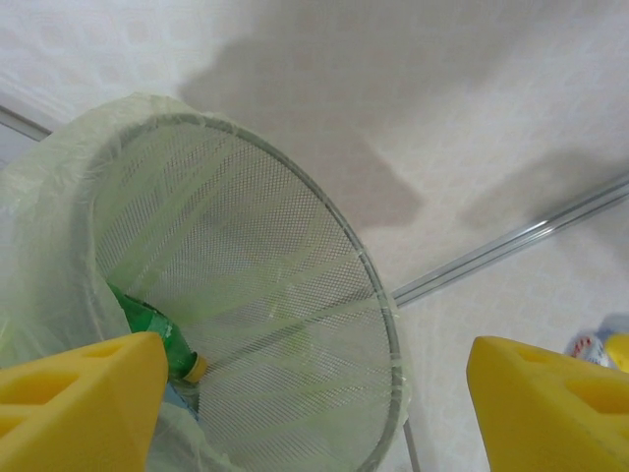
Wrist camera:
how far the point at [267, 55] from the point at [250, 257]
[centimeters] Roughly 24.8 cm in a straight line.
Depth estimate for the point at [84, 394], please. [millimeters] It's roughly 64 mm from the lens.
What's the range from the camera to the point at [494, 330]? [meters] Maybe 0.826 m.
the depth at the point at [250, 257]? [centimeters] It's roughly 40.8 cm from the lens.
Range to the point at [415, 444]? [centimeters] Around 80.7 cm.
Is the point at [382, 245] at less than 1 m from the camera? Yes
